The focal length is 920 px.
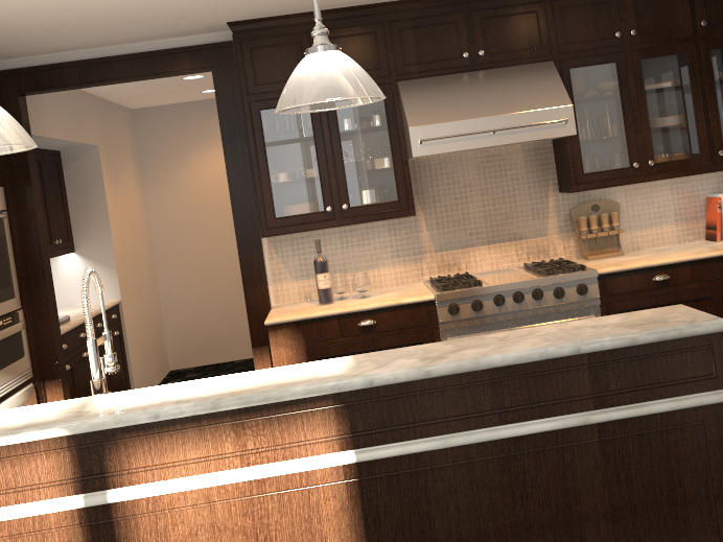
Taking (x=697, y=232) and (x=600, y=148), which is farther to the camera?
(x=697, y=232)

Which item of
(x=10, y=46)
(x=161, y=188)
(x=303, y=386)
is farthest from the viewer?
(x=161, y=188)

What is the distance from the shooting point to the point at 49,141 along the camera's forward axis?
6.53m

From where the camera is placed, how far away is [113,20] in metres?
4.76

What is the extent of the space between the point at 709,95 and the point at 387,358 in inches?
145

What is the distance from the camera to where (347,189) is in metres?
5.34

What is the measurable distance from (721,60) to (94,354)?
164 inches

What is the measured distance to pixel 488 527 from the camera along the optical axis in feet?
8.02

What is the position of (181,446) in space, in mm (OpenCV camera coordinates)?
(-453, 439, 2397)

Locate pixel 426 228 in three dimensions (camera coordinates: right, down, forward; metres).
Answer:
(0.40, -0.27, 5.67)

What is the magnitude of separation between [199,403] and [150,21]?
3.13 meters

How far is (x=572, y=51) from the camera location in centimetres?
530

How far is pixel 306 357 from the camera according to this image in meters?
5.12

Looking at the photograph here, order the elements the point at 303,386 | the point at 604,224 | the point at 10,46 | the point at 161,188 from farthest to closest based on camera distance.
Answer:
the point at 161,188 → the point at 604,224 → the point at 10,46 → the point at 303,386

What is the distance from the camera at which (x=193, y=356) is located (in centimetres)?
926

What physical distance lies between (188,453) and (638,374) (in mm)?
1177

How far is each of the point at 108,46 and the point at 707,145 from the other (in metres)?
3.63

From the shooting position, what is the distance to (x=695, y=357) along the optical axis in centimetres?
242

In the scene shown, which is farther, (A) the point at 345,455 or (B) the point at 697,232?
(B) the point at 697,232

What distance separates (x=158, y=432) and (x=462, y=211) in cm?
356

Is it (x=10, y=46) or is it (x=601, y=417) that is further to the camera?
(x=10, y=46)

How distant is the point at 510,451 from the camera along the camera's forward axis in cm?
242

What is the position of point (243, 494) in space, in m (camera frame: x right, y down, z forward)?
(-0.30, 0.56, 2.40)
